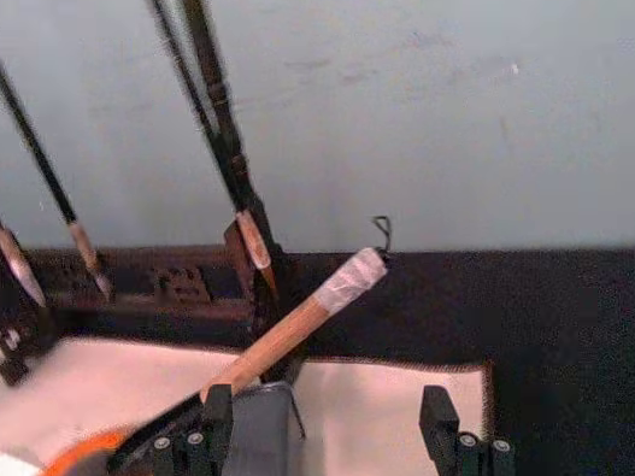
what depth is the spot at pixel (136, 385) at
A rough figure will do. 37 centimeters
Is the spot at pixel (24, 157) less than 20 centimeters from the camera? no
How far is the spot at pixel (250, 468) from me, looking through this camera? A rough figure will do. 23 centimeters
Going by depth from the camera, is the brush at (274, 340) the nearer one relative to the spot at pixel (425, 43)? yes
Does the camera see the spot at pixel (456, 276) at a greater distance than the spot at pixel (306, 471)? yes
